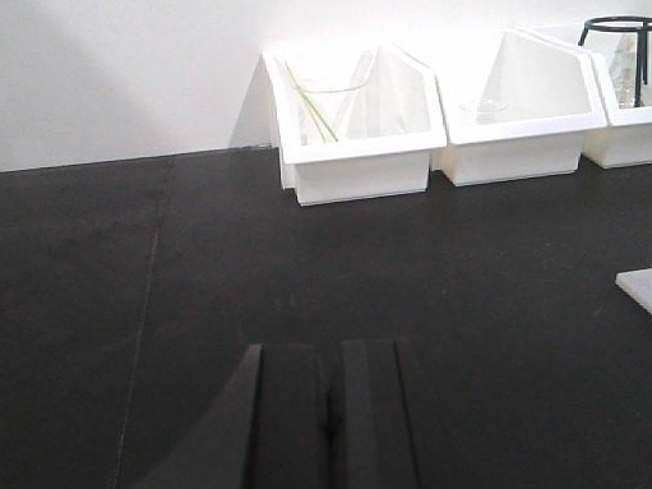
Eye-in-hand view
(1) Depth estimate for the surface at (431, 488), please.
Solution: 76 mm
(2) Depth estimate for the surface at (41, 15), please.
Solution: 688 mm
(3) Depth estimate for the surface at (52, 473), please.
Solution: 334 mm
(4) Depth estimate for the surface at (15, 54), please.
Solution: 702 mm
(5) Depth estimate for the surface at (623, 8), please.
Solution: 793 mm
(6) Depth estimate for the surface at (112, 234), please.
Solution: 586 mm
